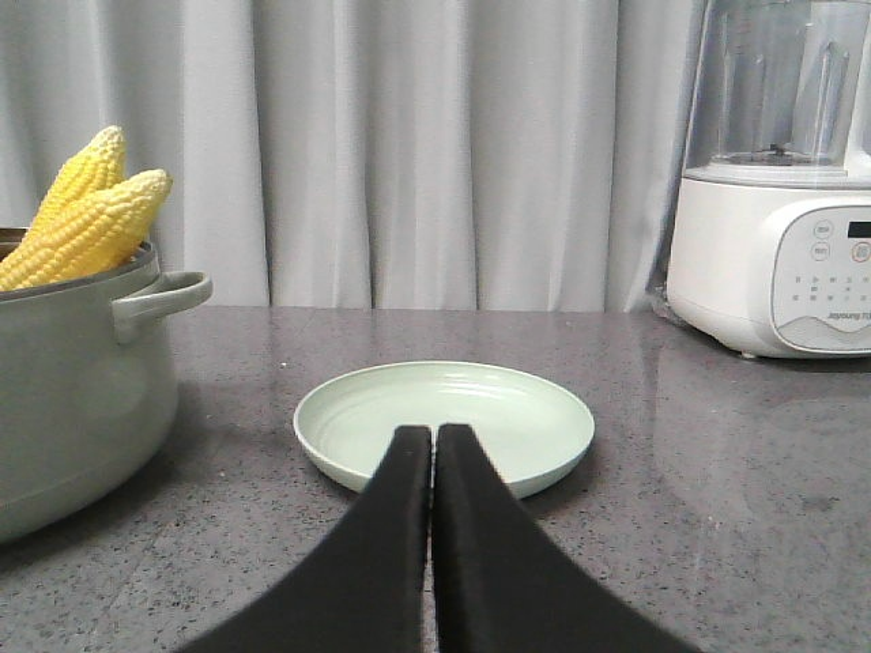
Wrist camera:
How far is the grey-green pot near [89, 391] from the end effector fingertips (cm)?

Distance is 29.3 cm.

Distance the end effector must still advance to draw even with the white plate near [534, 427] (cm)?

About 31.0 cm along the axis.

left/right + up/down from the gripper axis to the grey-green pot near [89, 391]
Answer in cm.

It's 17.8 cm to the left and 9.7 cm down.

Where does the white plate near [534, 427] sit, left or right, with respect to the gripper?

It's right for the white plate near [534, 427].

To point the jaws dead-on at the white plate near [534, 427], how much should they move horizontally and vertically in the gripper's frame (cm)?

The alignment correction needed for the white plate near [534, 427] in the tool frame is 7.1 cm to the right and 18.1 cm down.

